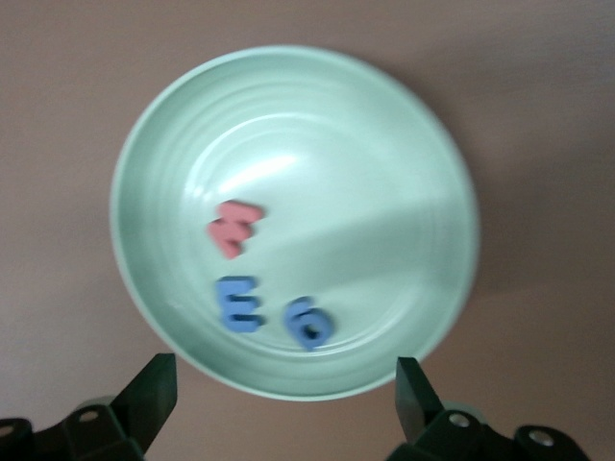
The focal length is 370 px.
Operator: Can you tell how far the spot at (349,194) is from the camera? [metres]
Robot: Depth: 0.21 metres.
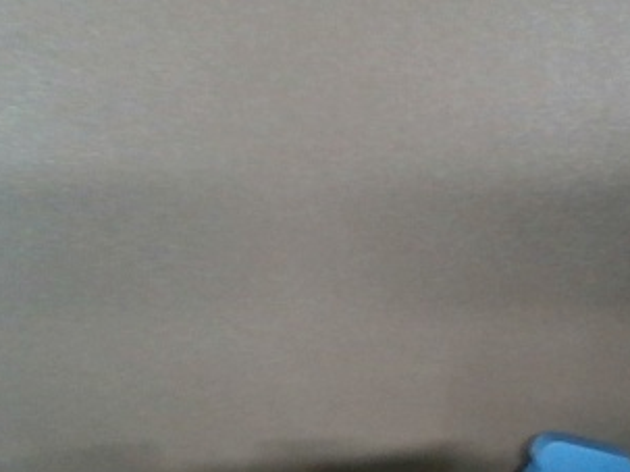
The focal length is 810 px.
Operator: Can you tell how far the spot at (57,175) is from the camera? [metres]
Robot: Depth: 0.18 metres.
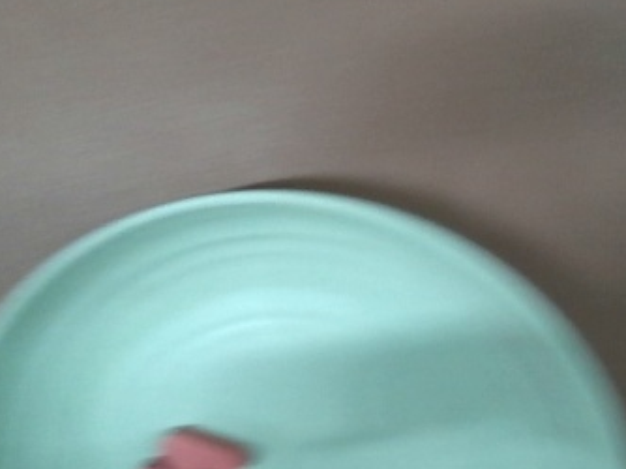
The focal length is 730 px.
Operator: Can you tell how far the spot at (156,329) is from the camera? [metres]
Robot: Depth: 0.22 metres.
